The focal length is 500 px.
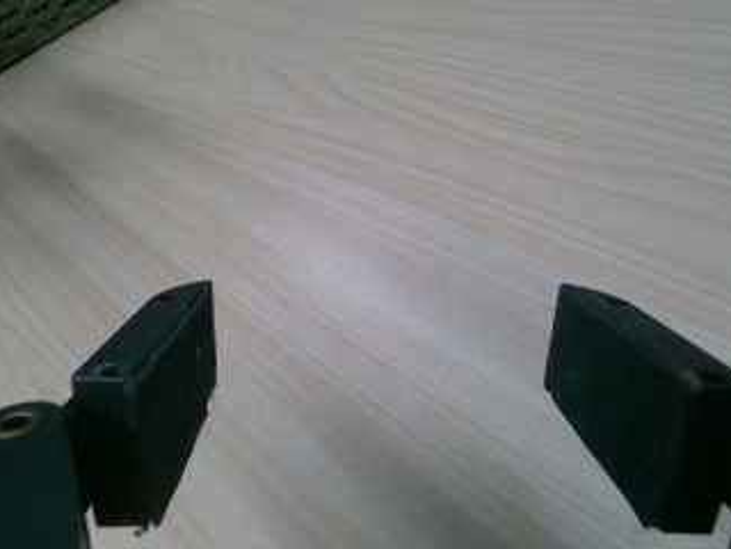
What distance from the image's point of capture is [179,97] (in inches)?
10.96

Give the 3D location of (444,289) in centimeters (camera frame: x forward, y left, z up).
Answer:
(17.0, -2.6, -0.5)

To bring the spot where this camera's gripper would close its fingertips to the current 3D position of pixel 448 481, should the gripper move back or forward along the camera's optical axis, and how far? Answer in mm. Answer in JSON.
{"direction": "forward", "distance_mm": 20}

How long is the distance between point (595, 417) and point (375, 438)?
0.232 feet

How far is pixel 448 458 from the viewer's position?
13.6 cm

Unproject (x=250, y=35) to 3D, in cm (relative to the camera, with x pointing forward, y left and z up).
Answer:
(30.8, 7.3, 15.1)

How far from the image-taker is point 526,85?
9.02 inches

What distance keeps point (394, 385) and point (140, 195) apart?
156 millimetres

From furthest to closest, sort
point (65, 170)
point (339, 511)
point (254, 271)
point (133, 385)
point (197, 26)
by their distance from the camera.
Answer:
point (197, 26) > point (65, 170) > point (254, 271) > point (339, 511) > point (133, 385)

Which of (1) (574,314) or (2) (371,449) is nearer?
(1) (574,314)

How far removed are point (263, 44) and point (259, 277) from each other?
181 mm

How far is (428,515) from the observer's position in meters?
0.128

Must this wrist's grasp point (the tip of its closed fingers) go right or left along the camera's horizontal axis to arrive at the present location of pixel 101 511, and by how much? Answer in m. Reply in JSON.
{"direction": "left", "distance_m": 0.038}

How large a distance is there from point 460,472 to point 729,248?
0.365 ft

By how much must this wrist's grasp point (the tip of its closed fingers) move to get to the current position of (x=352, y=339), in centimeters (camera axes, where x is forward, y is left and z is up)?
(5.1, 0.6, -1.5)

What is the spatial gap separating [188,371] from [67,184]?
21.7 centimetres

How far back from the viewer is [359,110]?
23.9 cm

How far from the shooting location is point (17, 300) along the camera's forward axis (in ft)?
0.658

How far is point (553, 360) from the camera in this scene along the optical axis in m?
0.099

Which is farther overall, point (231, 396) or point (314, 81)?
point (314, 81)

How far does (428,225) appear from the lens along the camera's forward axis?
0.189 m

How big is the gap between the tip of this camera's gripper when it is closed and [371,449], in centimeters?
5.2

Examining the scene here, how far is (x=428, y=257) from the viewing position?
0.588ft

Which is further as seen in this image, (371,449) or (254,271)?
(254,271)

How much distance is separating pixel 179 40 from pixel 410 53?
0.166 metres

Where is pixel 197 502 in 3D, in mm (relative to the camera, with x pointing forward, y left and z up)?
(139, 48, -65)

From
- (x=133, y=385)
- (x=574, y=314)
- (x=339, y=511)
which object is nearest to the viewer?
(x=133, y=385)
